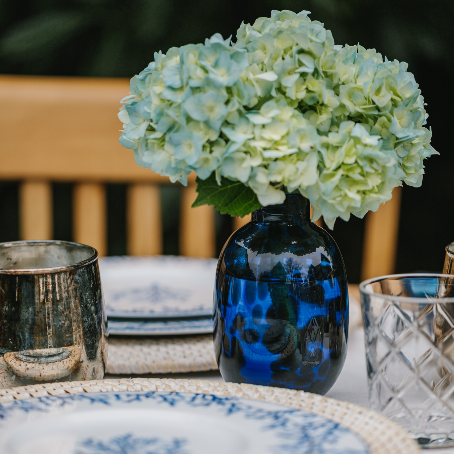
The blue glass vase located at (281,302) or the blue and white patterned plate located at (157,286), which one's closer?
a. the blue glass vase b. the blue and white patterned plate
a.
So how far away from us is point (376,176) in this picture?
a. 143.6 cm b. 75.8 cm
b.
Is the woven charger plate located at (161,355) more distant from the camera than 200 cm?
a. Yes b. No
b.
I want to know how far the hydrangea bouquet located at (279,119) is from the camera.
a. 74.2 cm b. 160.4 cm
a.
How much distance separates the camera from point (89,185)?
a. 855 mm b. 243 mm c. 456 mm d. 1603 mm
d.
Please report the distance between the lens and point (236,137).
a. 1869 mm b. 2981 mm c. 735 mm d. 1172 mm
c.
